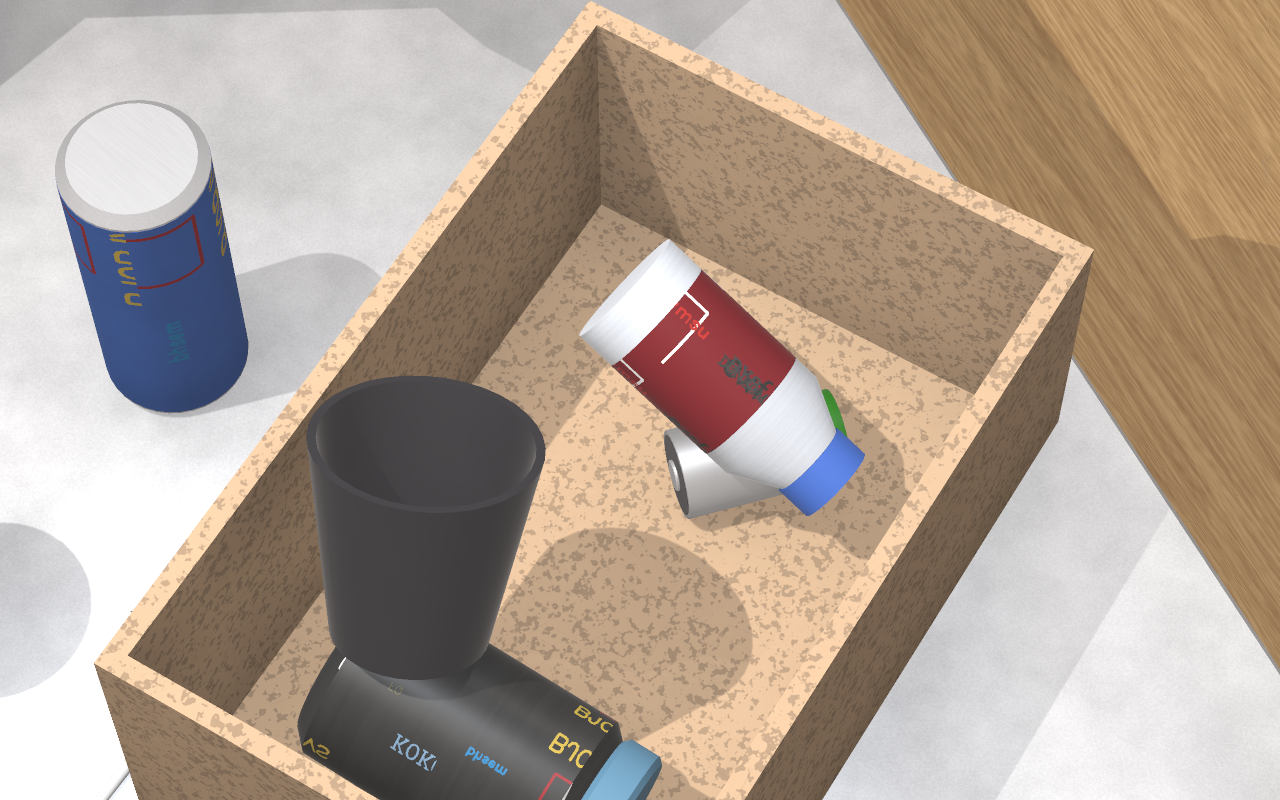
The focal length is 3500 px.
Operator: What's the z-distance of the point at (x=246, y=550) from the camera? Measure in cm.
Robot: 116.3 cm
Operator: what depth is the bottle located at (x=722, y=379) at
Measure in cm.
Robot: 119.8 cm
Operator: Looking at this photo, what's the depth of the can located at (x=153, y=254)? Measure in cm.
Robot: 119.1 cm
Operator: Please tell me the depth of the cup located at (x=410, y=558) as seen from the camera. Measure in cm.
Robot: 109.6 cm
